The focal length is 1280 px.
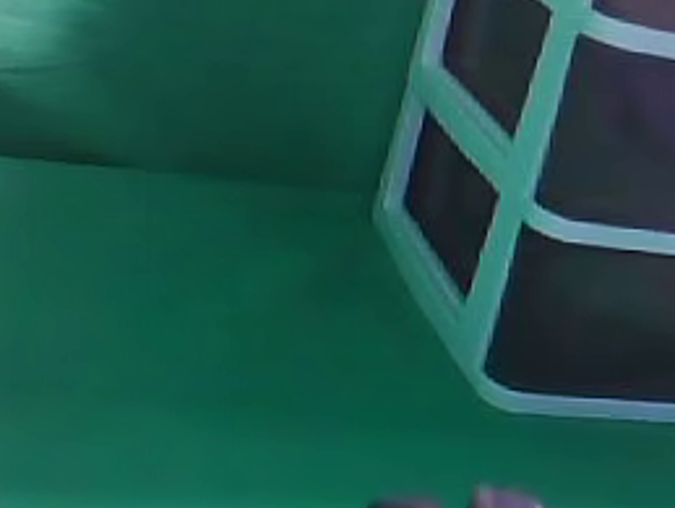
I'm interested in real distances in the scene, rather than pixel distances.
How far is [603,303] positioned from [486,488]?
114 millimetres

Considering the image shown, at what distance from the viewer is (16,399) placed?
0.538 metres

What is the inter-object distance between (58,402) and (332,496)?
0.121 m

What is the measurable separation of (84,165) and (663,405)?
1.190ft

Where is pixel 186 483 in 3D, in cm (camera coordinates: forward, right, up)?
(51.0, -5.9, -9.0)

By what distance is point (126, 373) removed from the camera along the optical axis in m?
0.573

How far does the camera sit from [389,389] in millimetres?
611

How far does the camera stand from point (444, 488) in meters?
0.543

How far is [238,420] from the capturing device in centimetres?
55.8

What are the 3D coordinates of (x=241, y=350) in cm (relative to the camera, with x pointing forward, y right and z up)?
(61.3, -4.5, -4.6)

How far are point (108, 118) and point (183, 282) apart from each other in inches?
5.66

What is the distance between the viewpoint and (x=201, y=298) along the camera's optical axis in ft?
2.140

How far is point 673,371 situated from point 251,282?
22.3 centimetres

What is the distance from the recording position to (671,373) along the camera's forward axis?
628mm

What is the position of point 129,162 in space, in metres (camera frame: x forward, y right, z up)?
(0.772, -0.123, 0.054)

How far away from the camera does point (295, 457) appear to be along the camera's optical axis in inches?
21.34

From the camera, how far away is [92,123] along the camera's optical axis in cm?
75.6

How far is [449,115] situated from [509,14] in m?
0.078
